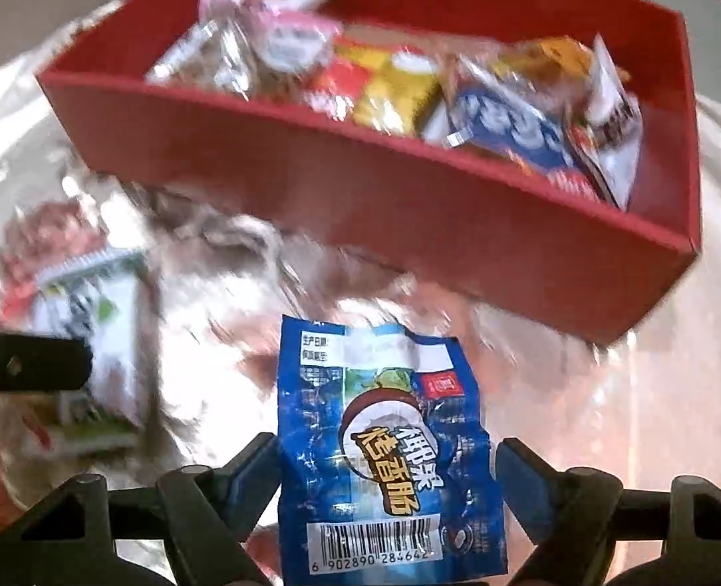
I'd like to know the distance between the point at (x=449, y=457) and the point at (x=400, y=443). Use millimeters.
Estimated: 15 millimetres.

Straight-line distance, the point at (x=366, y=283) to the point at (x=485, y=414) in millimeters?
They're about 69 millimetres apart.

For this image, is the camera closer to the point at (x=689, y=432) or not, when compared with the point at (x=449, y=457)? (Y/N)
N.

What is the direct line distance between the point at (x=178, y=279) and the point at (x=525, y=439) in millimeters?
About 156 millimetres apart.

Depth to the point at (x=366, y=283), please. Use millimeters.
I'd say 200 millimetres.

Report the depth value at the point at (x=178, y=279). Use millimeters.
It's roughly 206 millimetres from the lens.

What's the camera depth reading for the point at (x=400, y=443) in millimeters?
Estimated at 134 millimetres.

